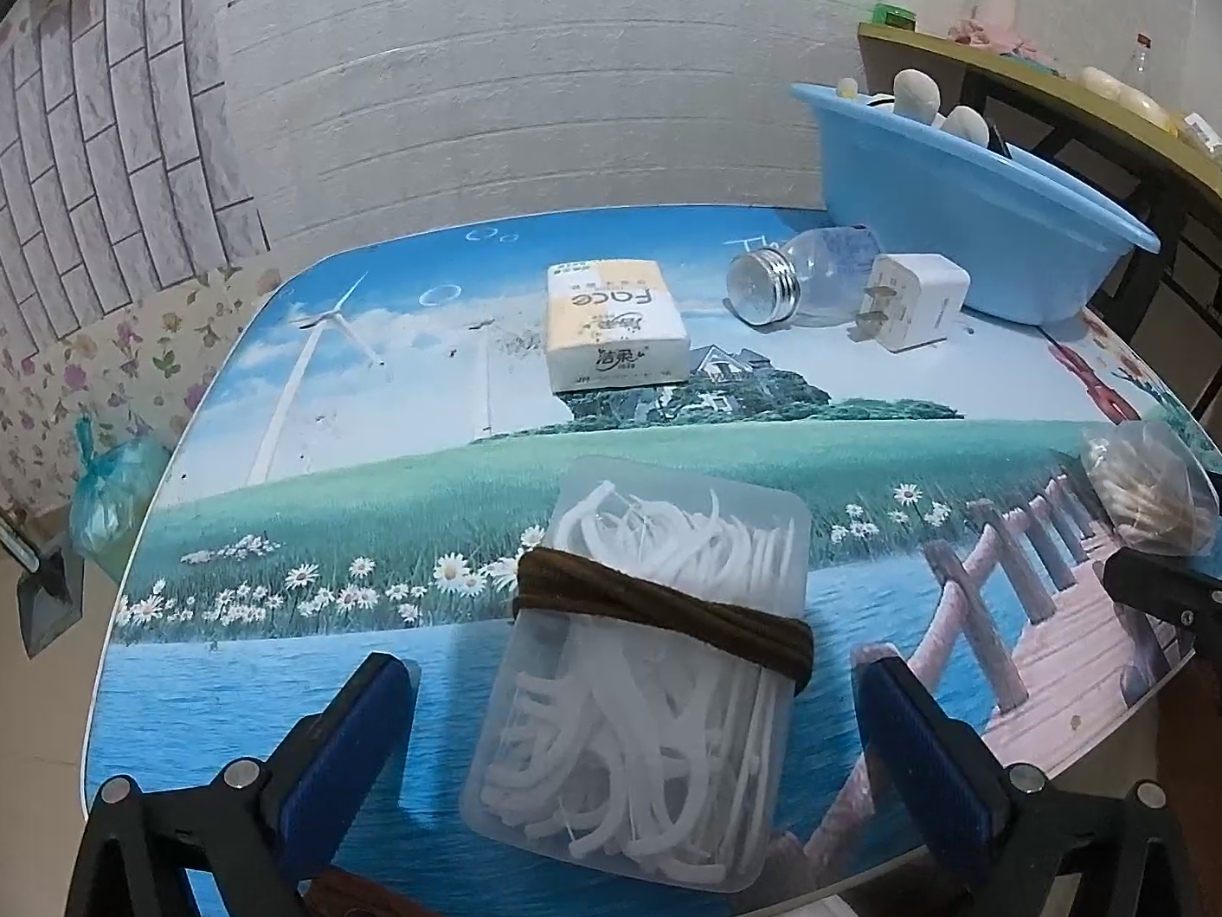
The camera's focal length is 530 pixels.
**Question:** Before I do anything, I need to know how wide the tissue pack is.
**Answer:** 0.045 m, roughly.

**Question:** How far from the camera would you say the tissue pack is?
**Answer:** 0.164 m, roughly.

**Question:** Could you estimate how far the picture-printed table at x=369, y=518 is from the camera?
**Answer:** The picture-printed table sits about 0.144 m away.

